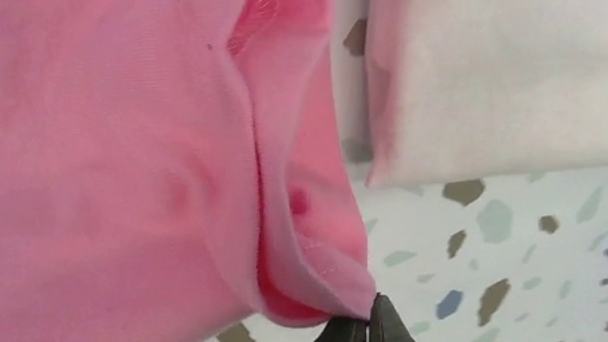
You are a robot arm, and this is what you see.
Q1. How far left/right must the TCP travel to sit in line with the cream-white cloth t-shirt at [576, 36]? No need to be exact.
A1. My estimate is 6 centimeters to the right.

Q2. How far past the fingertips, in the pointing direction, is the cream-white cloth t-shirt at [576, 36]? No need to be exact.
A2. Around 7 centimeters to go.

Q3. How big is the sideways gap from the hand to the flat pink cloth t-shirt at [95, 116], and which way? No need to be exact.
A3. Just about 8 centimeters to the left.

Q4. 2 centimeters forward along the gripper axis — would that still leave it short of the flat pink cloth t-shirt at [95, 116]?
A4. Yes

